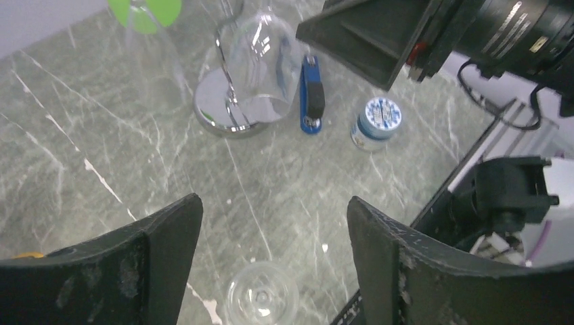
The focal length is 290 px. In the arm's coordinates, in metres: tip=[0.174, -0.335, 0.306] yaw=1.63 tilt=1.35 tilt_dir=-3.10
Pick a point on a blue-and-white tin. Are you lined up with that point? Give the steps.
Blue-and-white tin: at (379, 120)
Going straight down, the gripper lands at: (261, 268)
Gap right in the image ≈ 0.168 m
Gap up in the image ≈ 0.209 m
Image right, in the arm's axes = (cos(yaw), sin(yaw)) = (cos(1.63), sin(1.63)) = (-0.059, 0.998)
Image up, in the arm's axes = (-sin(yaw), cos(yaw)) = (-0.998, -0.059)
Move = gap right × image right + gap up × image up = 0.168 × (-0.059, 0.998) + 0.209 × (-0.998, -0.059) = (-0.218, 0.155) m
New position = tip + move = (0.174, -0.335) + (-0.218, 0.155) = (-0.044, -0.180) m
Length of the move = √((-0.218)² + 0.155²) = 0.267 m
Lined up (within 0.02 m)? 0.267 ≥ 0.02, so no
